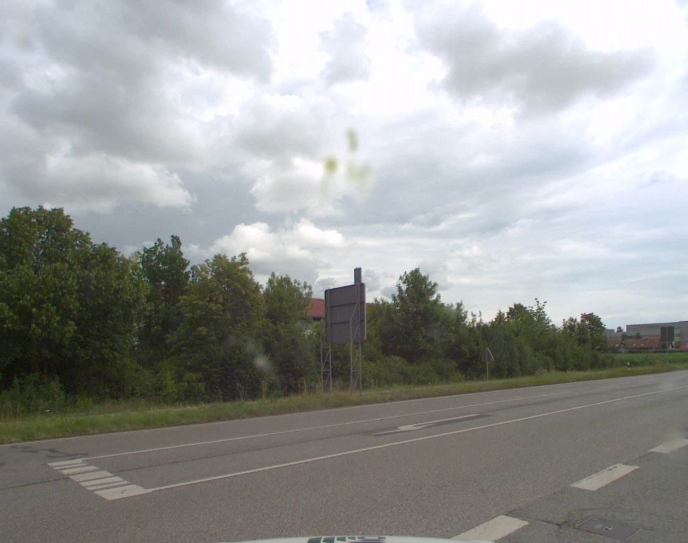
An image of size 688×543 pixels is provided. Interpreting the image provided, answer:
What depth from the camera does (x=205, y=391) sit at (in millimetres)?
22258

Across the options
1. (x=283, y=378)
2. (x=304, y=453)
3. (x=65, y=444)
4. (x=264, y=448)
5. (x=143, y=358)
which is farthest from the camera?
(x=143, y=358)

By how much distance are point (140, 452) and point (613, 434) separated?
903cm

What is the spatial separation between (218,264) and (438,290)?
57.4ft

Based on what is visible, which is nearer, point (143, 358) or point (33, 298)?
point (33, 298)

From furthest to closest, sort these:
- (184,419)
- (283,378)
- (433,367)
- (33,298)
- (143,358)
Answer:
(433,367) > (143,358) > (283,378) > (33,298) > (184,419)

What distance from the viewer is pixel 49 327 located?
17.4 m

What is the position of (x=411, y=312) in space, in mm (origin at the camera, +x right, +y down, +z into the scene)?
(4757, 2876, 34053)

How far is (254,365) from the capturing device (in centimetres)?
2333

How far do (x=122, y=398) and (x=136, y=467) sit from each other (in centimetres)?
1725

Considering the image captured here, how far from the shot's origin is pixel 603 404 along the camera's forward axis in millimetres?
14873

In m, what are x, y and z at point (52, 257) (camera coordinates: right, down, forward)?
(-11.86, -0.49, 19.87)

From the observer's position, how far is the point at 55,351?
19.3 m

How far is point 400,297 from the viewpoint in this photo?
35763 millimetres

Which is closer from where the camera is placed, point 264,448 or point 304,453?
point 304,453

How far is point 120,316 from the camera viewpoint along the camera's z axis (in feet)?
65.6

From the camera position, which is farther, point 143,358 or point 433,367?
point 433,367

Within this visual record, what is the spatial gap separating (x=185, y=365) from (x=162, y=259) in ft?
30.6

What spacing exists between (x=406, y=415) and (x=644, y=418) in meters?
5.95

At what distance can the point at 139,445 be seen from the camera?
31.0ft

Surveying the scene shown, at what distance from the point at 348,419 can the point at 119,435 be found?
19.6 ft

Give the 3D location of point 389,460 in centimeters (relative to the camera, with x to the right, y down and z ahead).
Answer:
(70, 286, 708)

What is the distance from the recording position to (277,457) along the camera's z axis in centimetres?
771
